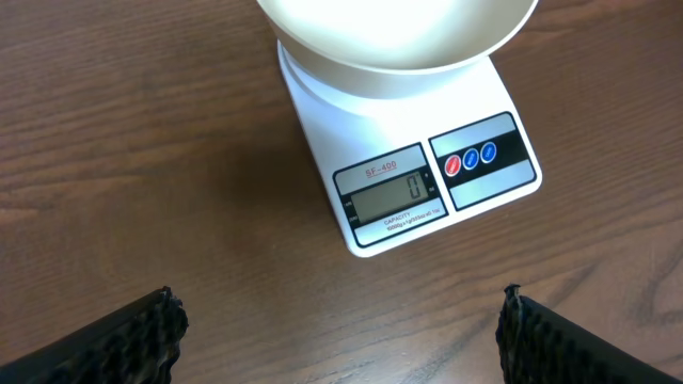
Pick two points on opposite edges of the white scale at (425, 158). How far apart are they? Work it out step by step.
True size ≈ 15.1 cm
Edges: (313, 154), (501, 82)
Size in the image = sqrt((501 - 313)^2 + (154 - 82)^2) = 201 px
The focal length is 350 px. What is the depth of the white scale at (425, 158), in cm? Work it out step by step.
Depth = focal length * true size / size in the image = 350 * 15.1 / 201 = 26.3 cm
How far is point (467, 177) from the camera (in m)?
0.25
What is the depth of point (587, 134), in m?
0.28
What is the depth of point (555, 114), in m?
0.28
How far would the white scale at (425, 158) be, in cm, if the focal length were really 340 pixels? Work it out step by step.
Depth = focal length * true size / size in the image = 340 * 15.1 / 201 = 25.5 cm
